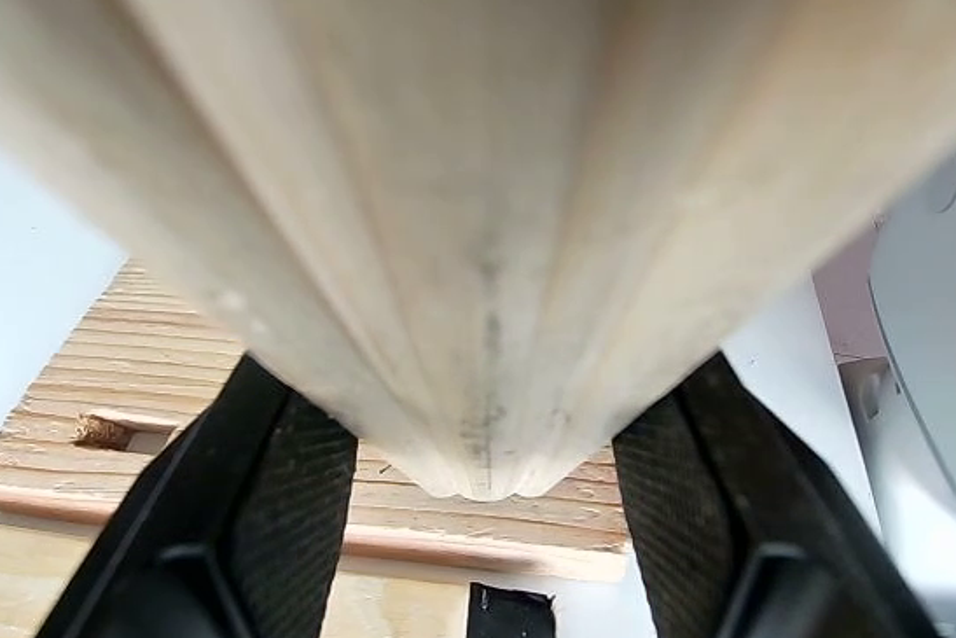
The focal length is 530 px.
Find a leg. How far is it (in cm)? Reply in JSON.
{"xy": [467, 84], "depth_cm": 3.5}
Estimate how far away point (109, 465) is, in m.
0.201
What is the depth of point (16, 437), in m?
0.208
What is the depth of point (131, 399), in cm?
21.9
